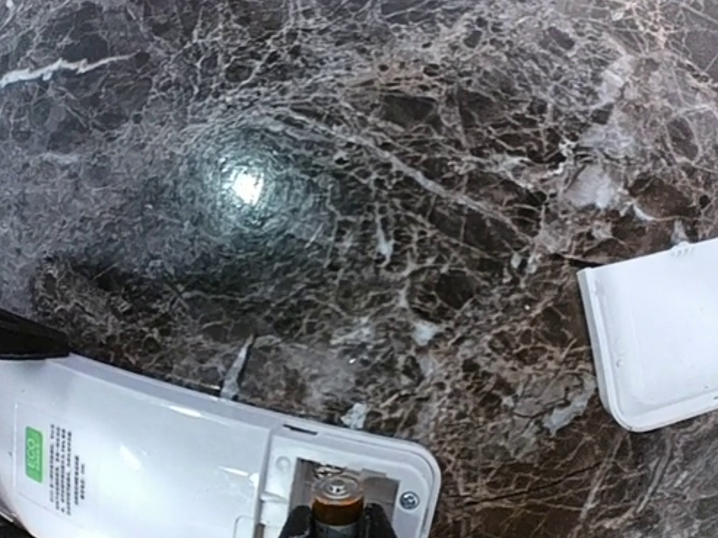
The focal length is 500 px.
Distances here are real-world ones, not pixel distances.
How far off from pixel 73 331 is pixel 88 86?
0.254ft

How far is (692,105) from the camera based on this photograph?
103mm

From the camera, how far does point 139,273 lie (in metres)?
0.12

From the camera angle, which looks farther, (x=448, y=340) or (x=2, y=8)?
(x=2, y=8)

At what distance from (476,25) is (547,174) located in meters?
0.04

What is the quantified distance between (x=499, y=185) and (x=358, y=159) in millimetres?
34

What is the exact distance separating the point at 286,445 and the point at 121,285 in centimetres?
6.5

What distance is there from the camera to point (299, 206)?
0.389 ft

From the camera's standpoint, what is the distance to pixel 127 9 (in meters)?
0.14

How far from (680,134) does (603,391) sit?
65 millimetres

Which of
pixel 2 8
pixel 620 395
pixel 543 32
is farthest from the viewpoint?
pixel 2 8

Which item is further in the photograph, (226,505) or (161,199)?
(161,199)

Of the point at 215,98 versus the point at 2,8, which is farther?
the point at 2,8

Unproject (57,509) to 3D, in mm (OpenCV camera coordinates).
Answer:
(-78, 63, 103)

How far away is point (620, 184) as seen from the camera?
0.10 m

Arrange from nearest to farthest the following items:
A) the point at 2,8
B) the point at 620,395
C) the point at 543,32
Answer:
the point at 620,395, the point at 543,32, the point at 2,8

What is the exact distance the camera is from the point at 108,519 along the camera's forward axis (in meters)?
0.10

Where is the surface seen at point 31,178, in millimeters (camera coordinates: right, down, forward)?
(-107, -30, 137)

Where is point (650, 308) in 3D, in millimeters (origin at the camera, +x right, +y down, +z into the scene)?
(64, 8, 97)

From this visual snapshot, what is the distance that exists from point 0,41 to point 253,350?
0.17 m

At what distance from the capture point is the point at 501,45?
0.11 m

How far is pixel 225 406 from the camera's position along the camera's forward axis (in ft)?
0.35

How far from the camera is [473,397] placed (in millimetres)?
106
